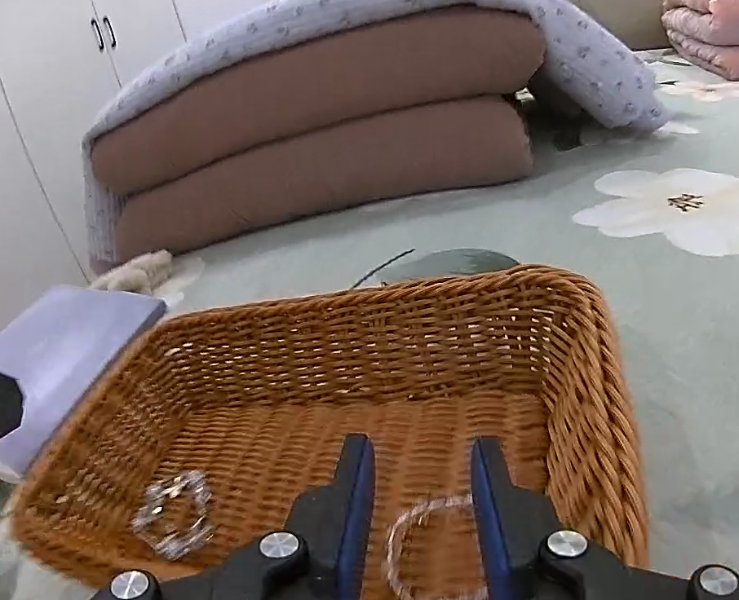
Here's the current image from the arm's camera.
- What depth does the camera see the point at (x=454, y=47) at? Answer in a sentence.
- Seen from the camera, the point at (x=454, y=47) lies at a depth of 505 mm.
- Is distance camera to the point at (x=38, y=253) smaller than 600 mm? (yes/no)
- No.
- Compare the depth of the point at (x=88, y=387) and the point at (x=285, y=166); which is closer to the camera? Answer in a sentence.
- Looking at the point at (x=88, y=387) and the point at (x=285, y=166), what sits nearer the lens is the point at (x=88, y=387).
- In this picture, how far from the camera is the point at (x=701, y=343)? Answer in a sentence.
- Along the camera's viewing axis, the point at (x=701, y=343) is 240 mm out.
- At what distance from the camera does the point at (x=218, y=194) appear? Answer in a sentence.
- In camera coordinates, the point at (x=218, y=194) has a depth of 626 mm.
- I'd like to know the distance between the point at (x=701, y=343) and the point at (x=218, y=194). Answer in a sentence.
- The distance of the point at (x=701, y=343) from the point at (x=218, y=194) is about 570 mm.
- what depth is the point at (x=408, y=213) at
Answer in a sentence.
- The estimated depth of the point at (x=408, y=213) from the camera is 543 mm.
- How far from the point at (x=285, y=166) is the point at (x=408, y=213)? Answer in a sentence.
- The direct distance between the point at (x=408, y=213) and the point at (x=285, y=166) works out to 170 mm.
